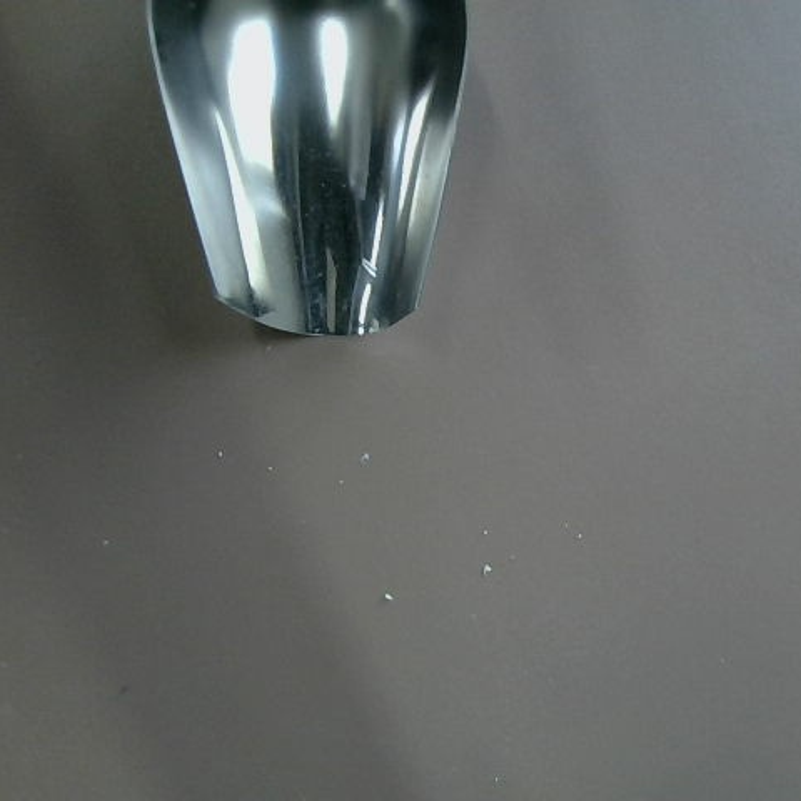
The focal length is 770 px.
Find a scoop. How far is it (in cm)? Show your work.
Pixel: (311, 109)
Edge pixels: (182, 167), (446, 167)
Span in pixels = 446 - 182 = 264 px
True span ~ 8.4 cm
Distance = focal length * true span / span in pixels = 770 * 8.4 / 264 = 24.5 cm
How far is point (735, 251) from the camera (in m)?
0.29
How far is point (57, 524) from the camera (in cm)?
28.4
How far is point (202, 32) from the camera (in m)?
0.24
